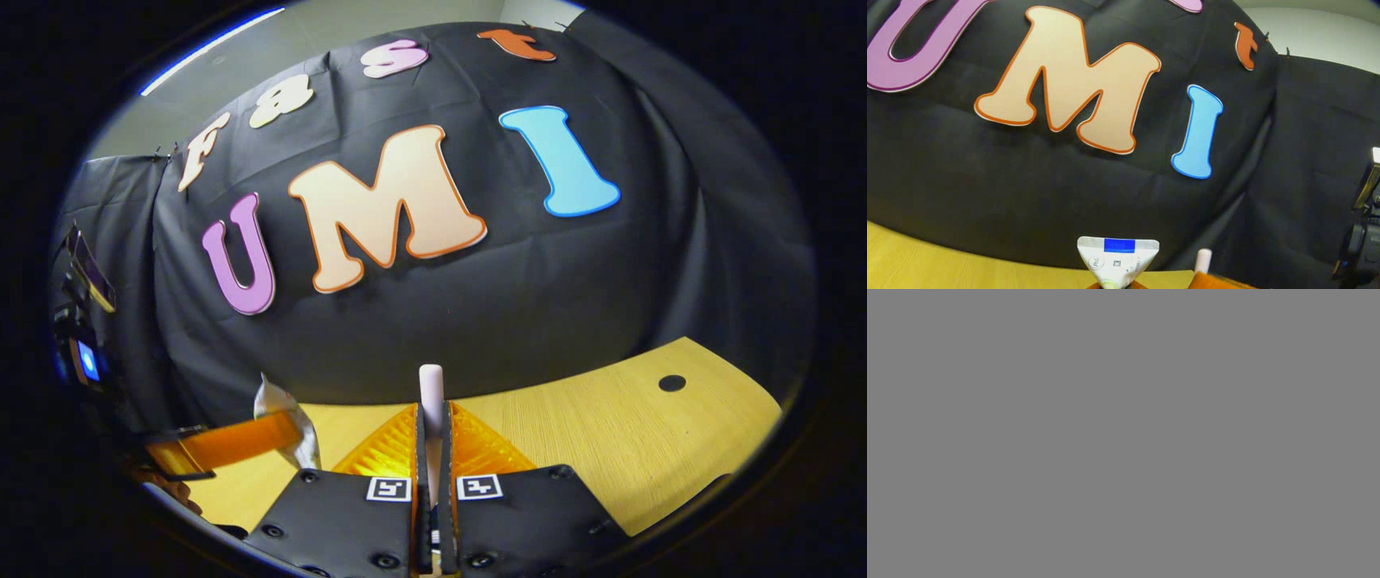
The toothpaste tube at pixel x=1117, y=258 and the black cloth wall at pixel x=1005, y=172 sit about 35.4cm from each other.
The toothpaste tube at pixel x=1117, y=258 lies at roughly 11.3cm from the camera.
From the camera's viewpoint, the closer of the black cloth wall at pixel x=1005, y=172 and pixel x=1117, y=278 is pixel x=1117, y=278.
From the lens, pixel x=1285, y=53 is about 97.2cm away.
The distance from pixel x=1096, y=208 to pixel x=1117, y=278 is 39.1cm.
